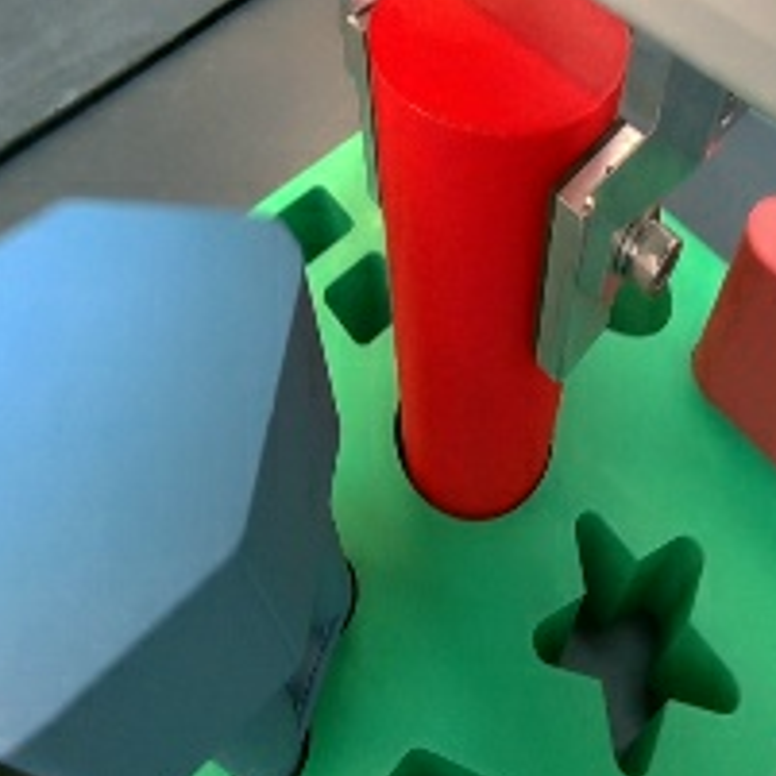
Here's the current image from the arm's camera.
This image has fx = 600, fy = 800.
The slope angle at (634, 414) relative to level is 1 degree.
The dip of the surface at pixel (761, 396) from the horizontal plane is 89 degrees.
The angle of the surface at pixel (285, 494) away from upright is 1 degree.
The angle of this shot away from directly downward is 33 degrees.
